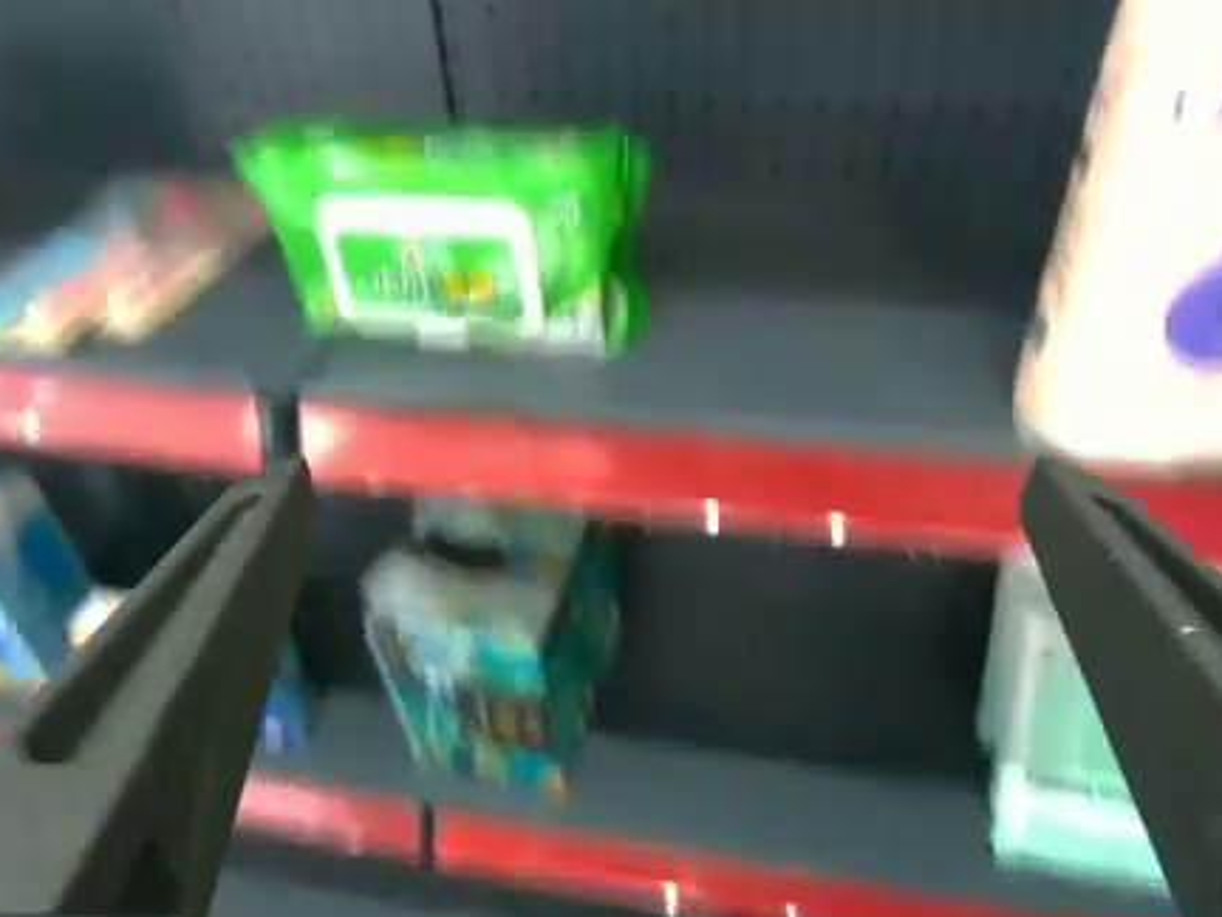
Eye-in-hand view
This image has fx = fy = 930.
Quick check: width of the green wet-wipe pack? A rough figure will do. 11 cm
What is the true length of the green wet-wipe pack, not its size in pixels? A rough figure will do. 18 cm
